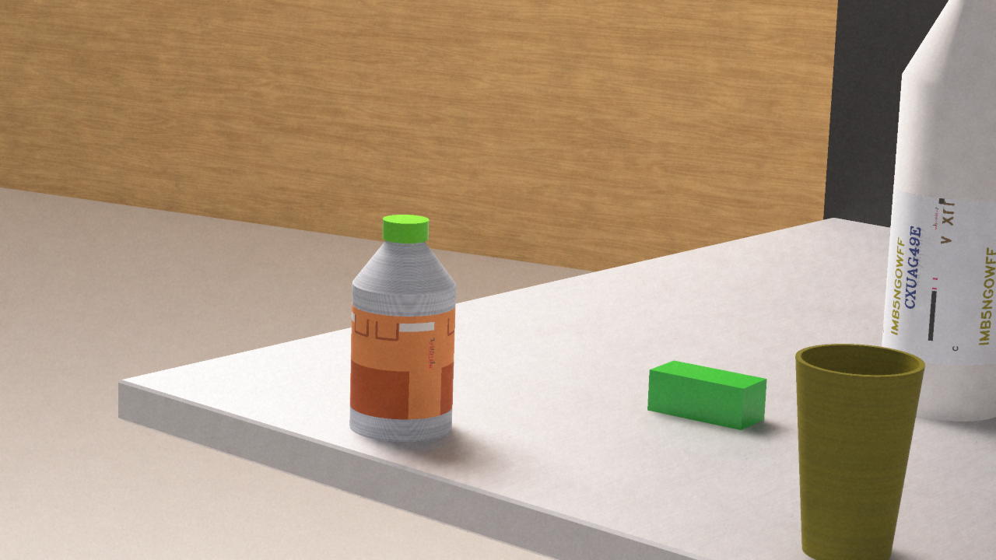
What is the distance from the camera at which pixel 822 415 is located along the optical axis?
1.222 m

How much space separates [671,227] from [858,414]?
4.327 m

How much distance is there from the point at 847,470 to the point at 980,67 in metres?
0.384

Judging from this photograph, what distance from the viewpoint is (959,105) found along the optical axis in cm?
148.8

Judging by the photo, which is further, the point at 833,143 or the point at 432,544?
the point at 432,544

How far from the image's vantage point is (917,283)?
152.5 cm

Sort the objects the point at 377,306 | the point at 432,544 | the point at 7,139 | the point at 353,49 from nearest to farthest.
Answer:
the point at 377,306 < the point at 432,544 < the point at 353,49 < the point at 7,139

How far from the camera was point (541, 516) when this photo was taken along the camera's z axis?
1.321 meters

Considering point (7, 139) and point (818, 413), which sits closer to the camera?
point (818, 413)

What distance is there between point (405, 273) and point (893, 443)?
1.173ft

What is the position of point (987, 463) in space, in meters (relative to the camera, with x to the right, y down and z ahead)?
(0.317, 0.119, 1.439)

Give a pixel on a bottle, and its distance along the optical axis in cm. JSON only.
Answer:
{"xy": [402, 338], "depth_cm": 142.8}

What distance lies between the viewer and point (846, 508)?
4.034 ft

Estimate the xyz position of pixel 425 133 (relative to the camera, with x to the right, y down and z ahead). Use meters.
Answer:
(-0.190, -0.383, 5.803)

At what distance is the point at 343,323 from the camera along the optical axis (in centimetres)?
502.9

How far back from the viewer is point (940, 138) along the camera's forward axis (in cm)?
149.7

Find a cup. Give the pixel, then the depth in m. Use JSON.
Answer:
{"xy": [853, 446], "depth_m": 1.218}

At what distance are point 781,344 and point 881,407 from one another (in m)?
0.518

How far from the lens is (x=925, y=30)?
215.1cm
